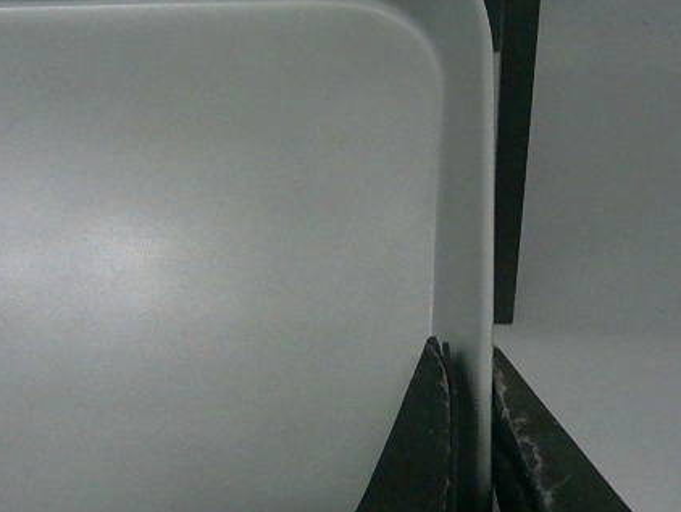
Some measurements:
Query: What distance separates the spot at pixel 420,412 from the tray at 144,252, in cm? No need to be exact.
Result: I'd say 6 centimetres.
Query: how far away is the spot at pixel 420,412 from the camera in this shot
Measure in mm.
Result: The depth is 81 millimetres.
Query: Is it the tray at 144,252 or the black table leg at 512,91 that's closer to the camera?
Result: The tray is the nearer one.
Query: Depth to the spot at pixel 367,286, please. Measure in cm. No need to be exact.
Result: It's about 11 centimetres away.
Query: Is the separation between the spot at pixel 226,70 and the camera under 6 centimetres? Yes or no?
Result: no
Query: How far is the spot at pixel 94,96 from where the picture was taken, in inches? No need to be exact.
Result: The spot at pixel 94,96 sits about 5 inches away.
